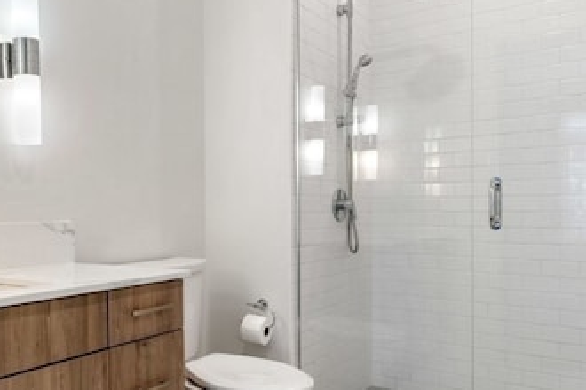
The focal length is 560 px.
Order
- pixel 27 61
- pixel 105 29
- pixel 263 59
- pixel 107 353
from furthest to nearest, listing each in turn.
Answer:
pixel 263 59 > pixel 105 29 > pixel 27 61 > pixel 107 353

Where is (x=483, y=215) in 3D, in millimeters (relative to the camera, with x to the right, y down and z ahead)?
(812, 94, 2605)

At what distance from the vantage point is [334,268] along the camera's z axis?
2.71 metres

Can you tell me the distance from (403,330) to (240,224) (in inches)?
38.9

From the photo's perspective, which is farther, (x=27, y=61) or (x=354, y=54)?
(x=354, y=54)

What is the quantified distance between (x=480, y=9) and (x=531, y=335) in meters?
1.47

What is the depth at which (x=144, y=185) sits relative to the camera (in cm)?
225

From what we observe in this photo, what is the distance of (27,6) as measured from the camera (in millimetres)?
1677

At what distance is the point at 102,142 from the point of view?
204 centimetres

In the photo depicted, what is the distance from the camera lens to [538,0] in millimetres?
2640

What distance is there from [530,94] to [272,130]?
1.15 metres

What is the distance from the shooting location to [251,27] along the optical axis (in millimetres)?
2559

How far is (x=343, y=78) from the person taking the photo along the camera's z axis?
2.77 meters

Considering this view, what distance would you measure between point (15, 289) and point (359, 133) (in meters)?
1.88

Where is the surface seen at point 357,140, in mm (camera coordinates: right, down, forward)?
(293, -256, 2767)

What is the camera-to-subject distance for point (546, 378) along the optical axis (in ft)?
8.67

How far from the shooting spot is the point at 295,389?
1839 mm

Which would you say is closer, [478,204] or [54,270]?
[54,270]

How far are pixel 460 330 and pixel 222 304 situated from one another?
1.12 m

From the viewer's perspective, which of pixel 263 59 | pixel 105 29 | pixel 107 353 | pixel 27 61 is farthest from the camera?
pixel 263 59

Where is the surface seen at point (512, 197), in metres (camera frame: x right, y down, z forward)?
(0.92, 0.02, 2.59)

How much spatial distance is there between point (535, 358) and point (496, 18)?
1517mm

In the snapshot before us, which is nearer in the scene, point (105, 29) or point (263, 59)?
point (105, 29)
